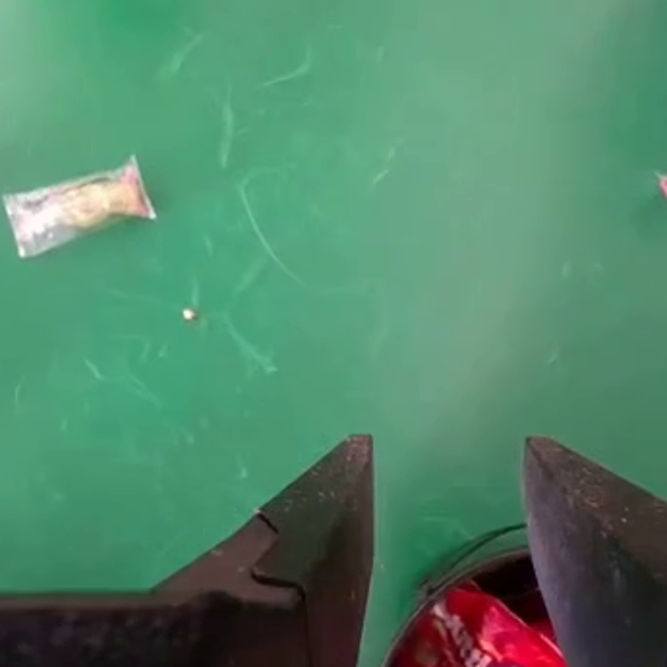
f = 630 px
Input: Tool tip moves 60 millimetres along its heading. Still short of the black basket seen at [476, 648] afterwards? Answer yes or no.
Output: Yes
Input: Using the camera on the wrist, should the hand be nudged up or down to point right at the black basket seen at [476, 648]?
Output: Down
